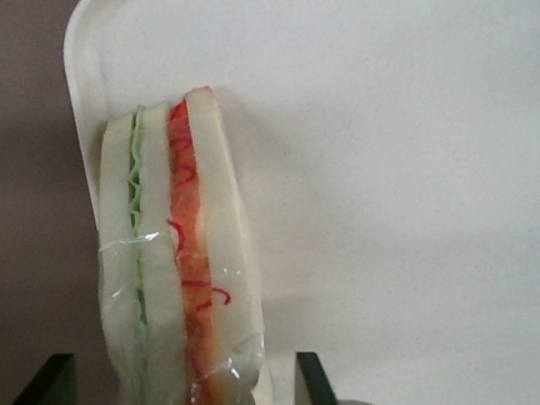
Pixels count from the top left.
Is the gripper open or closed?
open

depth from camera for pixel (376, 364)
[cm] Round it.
It's about 24 cm away.

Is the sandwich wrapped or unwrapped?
wrapped

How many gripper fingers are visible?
two

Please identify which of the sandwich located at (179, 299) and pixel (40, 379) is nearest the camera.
Pixel (40, 379) is closest.

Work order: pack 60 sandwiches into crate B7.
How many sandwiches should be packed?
60 sandwiches

